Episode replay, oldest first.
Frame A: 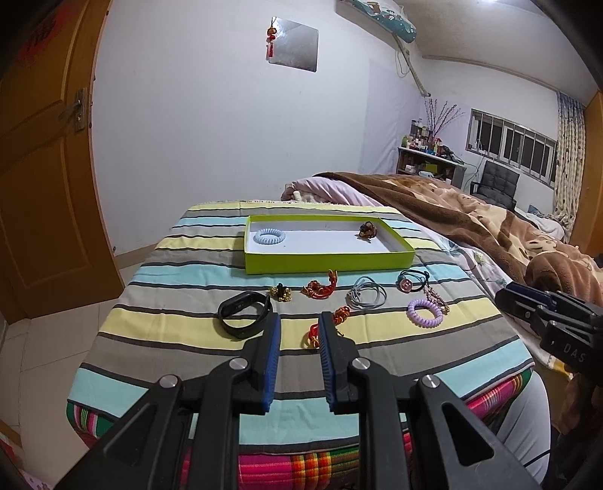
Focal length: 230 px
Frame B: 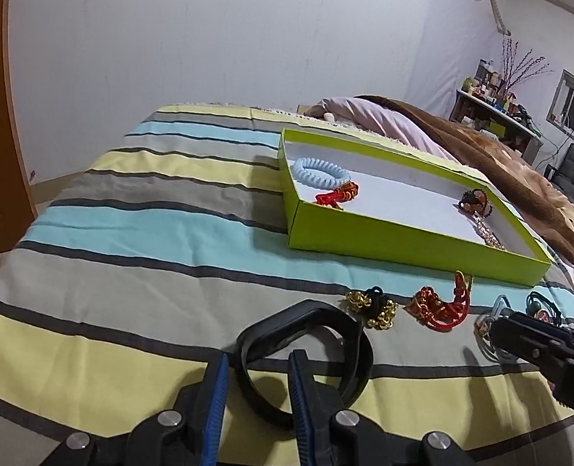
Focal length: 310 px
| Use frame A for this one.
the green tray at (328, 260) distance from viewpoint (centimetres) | 33.6 |
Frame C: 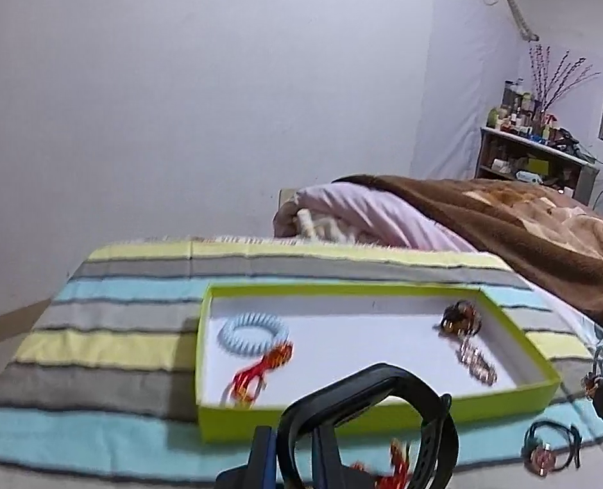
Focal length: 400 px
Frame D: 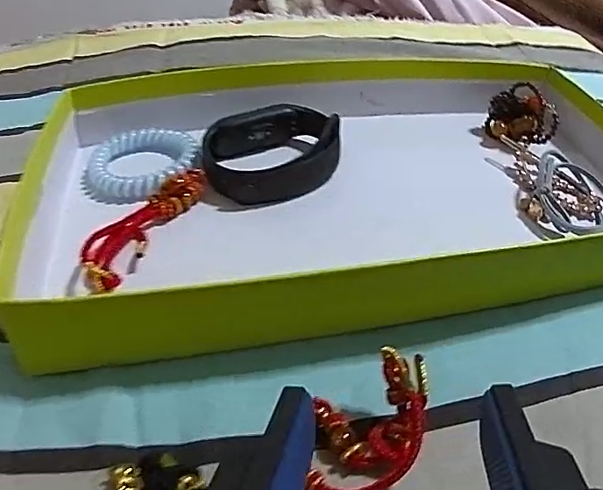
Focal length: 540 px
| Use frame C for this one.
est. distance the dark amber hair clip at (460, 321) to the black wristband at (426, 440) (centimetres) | 25.3 |
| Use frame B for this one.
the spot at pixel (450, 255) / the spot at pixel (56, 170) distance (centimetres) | 134.3 |
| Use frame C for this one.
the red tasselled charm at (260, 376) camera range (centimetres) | 27.7 |
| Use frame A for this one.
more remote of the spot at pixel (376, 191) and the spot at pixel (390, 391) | spot at pixel (376, 191) |
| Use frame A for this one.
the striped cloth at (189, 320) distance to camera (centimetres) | 24.2 |
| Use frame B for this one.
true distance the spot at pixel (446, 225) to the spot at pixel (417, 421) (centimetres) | 21.6 |
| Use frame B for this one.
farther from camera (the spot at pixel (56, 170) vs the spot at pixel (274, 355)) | spot at pixel (56, 170) |
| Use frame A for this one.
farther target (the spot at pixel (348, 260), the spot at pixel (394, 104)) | spot at pixel (394, 104) |
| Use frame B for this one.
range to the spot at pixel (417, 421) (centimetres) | 11.8 |
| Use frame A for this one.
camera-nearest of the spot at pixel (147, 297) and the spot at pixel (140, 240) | spot at pixel (147, 297) |
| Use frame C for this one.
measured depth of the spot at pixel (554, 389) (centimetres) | 25.4 |
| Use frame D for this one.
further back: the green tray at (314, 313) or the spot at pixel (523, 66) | spot at pixel (523, 66) |
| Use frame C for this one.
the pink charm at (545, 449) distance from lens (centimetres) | 21.5 |
